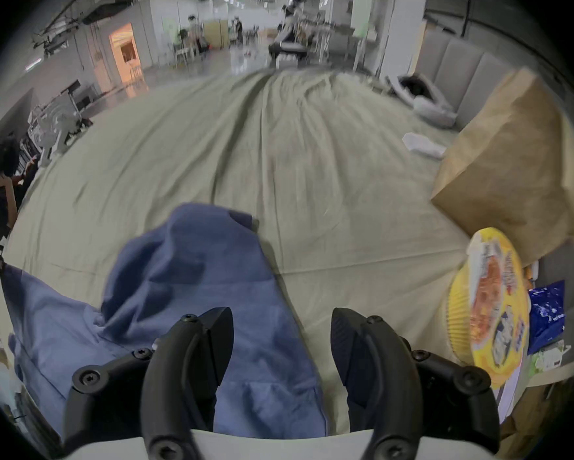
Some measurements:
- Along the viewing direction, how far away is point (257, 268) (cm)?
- Point (257, 268) sits about 16.2 cm away.
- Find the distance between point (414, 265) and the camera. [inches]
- 6.9 in from the camera.
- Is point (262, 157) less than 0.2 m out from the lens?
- no
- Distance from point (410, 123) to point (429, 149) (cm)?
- ~12.4 cm
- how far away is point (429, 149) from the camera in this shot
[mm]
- It's roughly 279 mm from the lens.
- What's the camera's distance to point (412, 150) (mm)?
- Roughly 279 mm.
